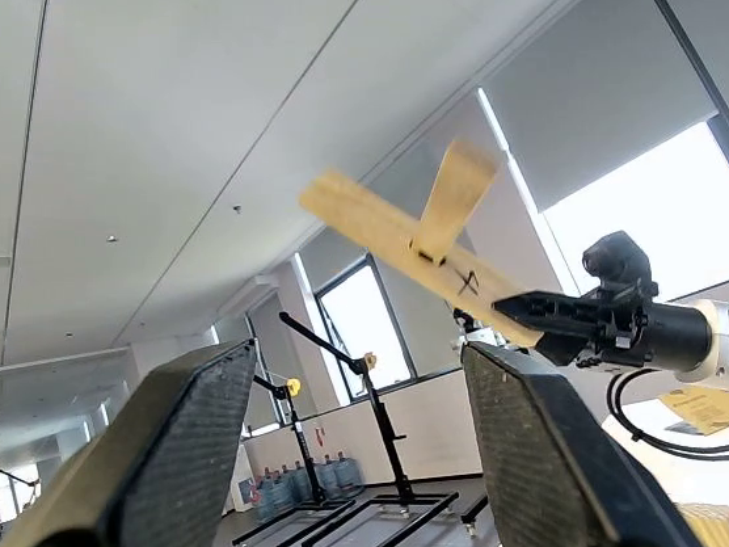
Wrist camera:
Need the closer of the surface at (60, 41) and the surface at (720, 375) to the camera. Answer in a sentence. The surface at (720, 375) is closer.
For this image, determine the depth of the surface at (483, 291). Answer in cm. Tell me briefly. 27.0 cm, roughly.
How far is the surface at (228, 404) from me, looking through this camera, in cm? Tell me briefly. Approximately 7.7 cm.
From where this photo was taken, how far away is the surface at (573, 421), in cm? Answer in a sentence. The camera is 6.1 cm from the surface at (573, 421).
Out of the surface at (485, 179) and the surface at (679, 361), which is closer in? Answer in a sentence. The surface at (485, 179) is closest.
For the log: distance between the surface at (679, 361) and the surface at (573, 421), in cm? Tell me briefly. Looks like 28.0 cm.
